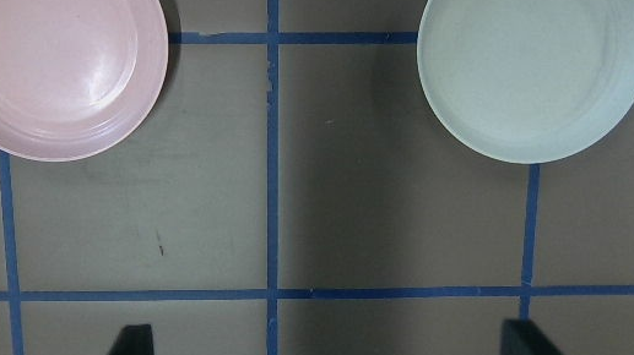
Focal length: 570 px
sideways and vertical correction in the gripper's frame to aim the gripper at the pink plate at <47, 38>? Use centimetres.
The in-plane displacement from the gripper axis to the pink plate at <47, 38> amounts to 21.6 centimetres to the left and 9.9 centimetres up.

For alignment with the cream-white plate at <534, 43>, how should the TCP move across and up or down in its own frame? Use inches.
Go 8.2 inches to the right and 3.7 inches up.

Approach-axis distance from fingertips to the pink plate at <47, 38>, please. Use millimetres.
The pink plate at <47, 38>: 344 millimetres.

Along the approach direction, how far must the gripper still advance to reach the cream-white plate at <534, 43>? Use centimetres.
Roughly 35.4 centimetres.

